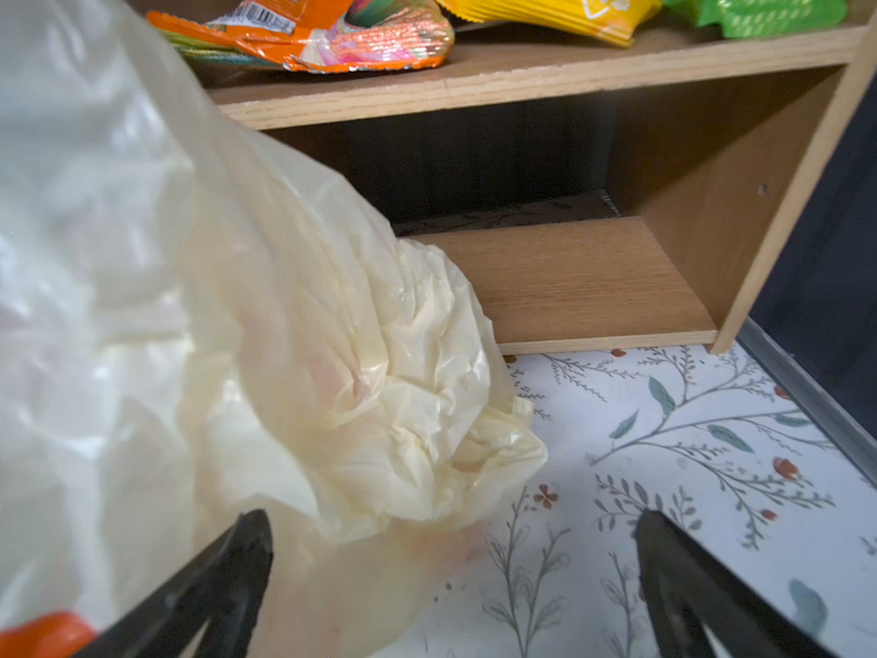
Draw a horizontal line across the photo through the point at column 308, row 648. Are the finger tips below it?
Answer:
No.
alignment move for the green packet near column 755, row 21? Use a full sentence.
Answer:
Pointing the fingers straight at the green packet near column 755, row 21 calls for a shift of 12.0 cm right and 12.0 cm up.
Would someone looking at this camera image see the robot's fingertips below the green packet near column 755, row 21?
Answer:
Yes.
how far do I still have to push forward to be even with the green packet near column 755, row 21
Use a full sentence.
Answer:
Along the tool axis, the green packet near column 755, row 21 sits beyond the tool tip by 11.6 cm.
